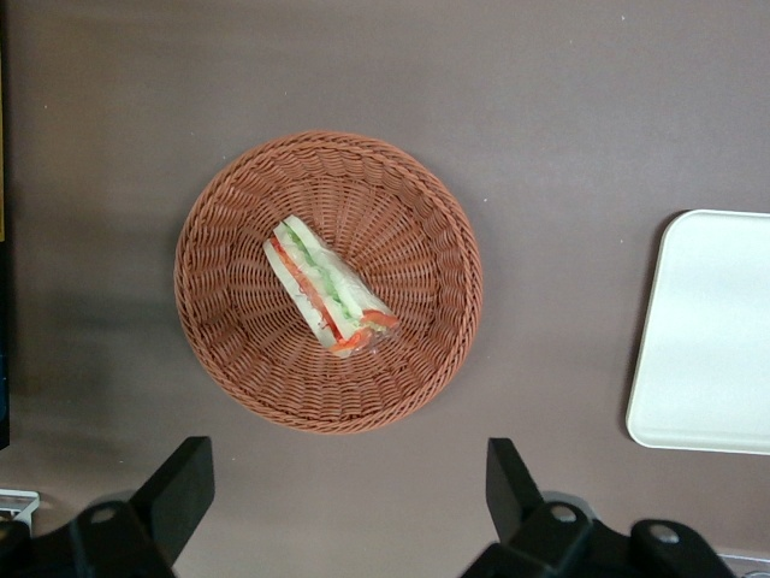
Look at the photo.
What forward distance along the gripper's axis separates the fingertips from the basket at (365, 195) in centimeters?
31.7
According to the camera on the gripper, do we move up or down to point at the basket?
up
